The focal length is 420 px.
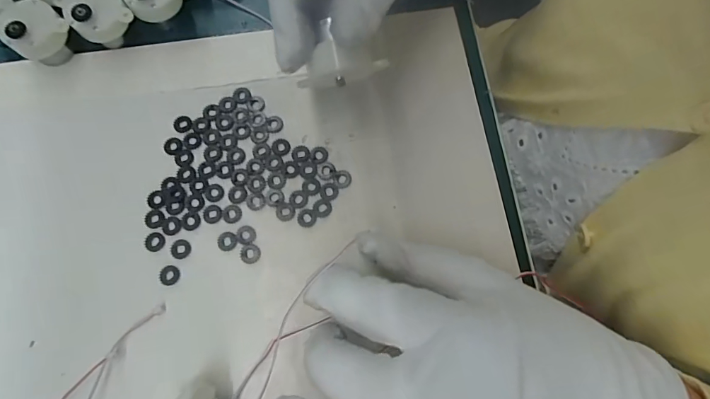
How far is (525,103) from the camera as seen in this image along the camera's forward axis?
10.19 inches

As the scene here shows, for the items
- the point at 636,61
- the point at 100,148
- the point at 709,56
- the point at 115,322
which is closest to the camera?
the point at 709,56

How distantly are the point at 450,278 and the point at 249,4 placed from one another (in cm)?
21.7

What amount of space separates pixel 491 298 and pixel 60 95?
0.873 ft

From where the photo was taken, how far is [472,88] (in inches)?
10.22

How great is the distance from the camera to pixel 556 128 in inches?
9.50

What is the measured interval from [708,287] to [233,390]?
0.720 feet

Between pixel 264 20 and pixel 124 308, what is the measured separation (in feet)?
0.622

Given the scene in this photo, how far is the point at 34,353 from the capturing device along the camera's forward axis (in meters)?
0.217

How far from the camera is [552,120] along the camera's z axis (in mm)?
242

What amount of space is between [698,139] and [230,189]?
224 mm

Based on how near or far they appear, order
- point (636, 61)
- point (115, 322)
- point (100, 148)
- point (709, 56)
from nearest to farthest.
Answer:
1. point (709, 56)
2. point (636, 61)
3. point (115, 322)
4. point (100, 148)

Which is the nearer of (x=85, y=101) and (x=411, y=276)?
(x=411, y=276)

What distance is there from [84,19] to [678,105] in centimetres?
30.0

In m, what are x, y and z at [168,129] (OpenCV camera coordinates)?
(-0.110, -0.042, 0.248)

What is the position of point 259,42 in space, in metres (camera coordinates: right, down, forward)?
(-0.060, -0.099, 0.265)

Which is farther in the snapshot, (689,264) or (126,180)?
(126,180)

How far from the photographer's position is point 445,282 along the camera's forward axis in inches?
7.11

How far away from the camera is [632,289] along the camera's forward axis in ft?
0.685

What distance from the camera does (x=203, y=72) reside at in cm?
25.8

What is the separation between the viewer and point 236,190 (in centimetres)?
23.7

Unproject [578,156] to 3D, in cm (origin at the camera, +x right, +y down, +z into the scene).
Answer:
(12.4, -2.4, 23.1)

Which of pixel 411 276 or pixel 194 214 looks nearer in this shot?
pixel 411 276
